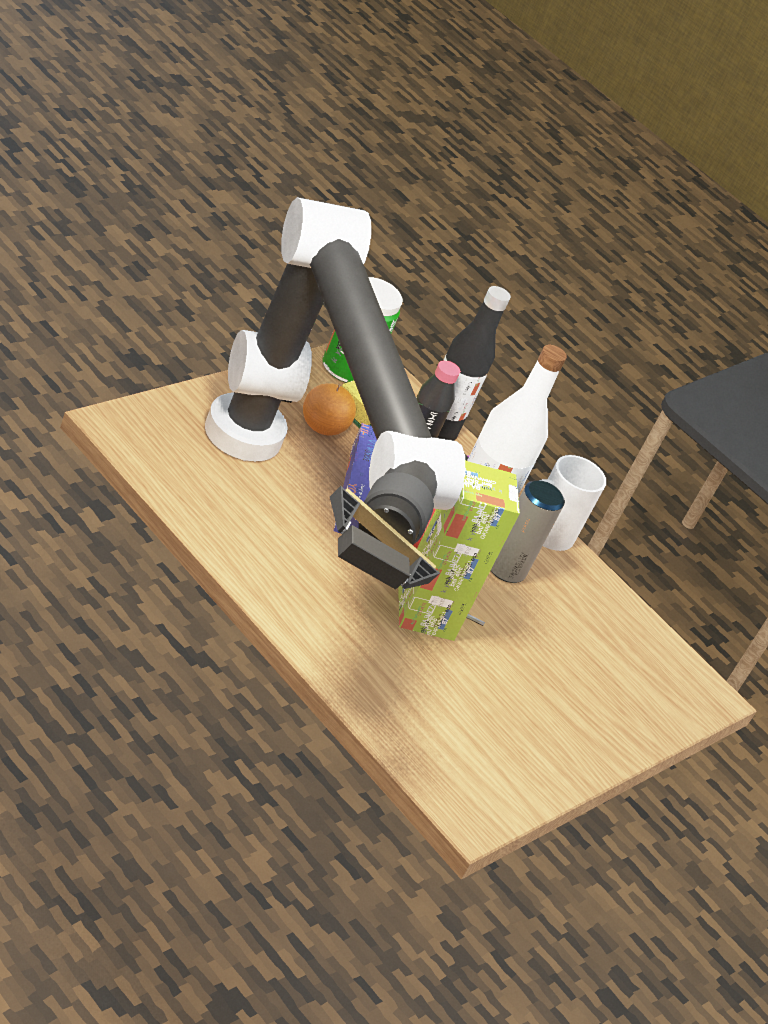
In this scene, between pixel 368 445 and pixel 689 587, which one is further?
pixel 689 587

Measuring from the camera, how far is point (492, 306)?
8.367ft

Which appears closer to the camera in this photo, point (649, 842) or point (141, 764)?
point (141, 764)

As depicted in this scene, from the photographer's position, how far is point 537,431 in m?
2.404

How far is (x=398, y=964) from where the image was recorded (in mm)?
3072

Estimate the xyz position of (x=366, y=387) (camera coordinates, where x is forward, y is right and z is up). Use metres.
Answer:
(2.220, -0.019, 0.139)

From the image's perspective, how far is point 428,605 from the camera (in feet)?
7.698

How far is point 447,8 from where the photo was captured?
5.678 meters

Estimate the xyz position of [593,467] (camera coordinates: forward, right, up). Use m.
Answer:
(2.569, 0.270, 0.057)

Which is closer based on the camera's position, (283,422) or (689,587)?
(283,422)

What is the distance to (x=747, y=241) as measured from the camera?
5242mm

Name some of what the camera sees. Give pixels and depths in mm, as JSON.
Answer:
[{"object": "block", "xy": [373, 557], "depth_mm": 2016}, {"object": "mug", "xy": [577, 497], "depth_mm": 2526}]

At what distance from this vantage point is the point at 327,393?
2.563 meters

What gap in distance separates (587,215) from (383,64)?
0.715 meters

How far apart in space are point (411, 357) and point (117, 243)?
67.4cm

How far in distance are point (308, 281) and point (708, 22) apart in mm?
3300

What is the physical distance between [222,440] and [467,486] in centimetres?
38.0

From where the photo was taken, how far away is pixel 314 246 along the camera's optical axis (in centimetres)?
228.3
